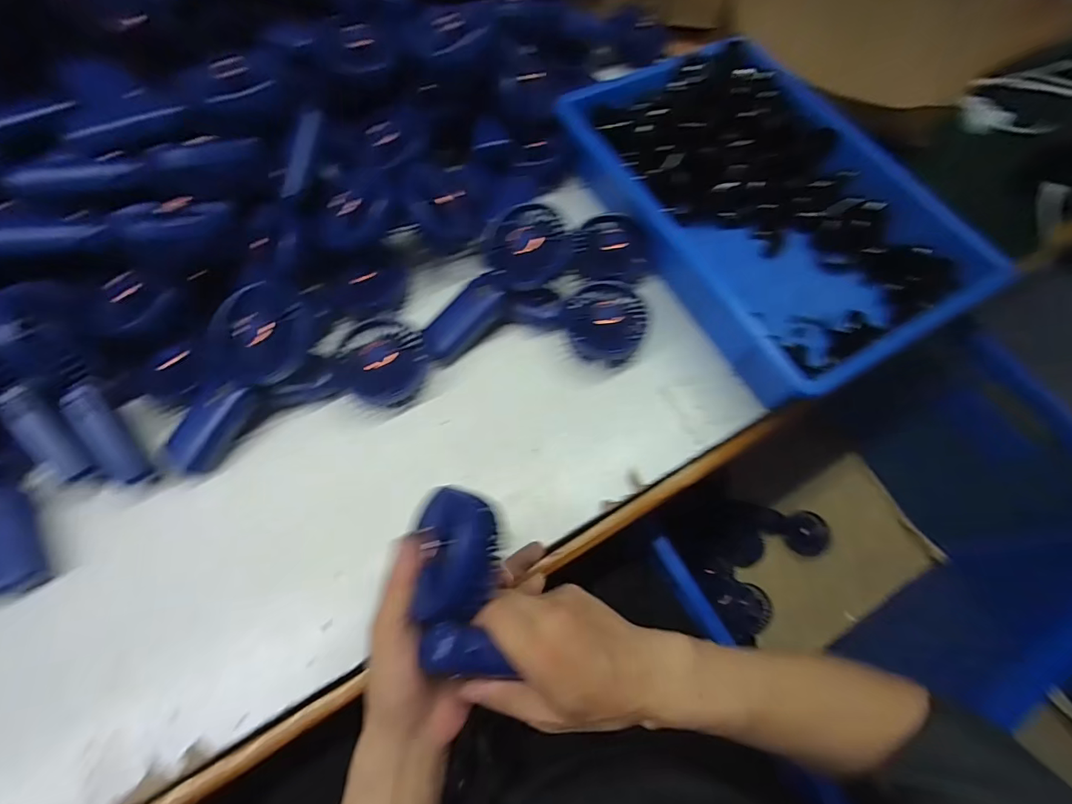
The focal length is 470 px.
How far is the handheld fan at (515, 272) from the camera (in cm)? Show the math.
Opposite edges: (422, 341), (562, 219)
Actual size ≈ 18.3 cm
Apparent size = √((562 − 422)² + (341 − 219)²) = 186 px
Depth = focal length × actual size ÷ apparent size = 470 × 18.3 ÷ 186 = 46.2 cm
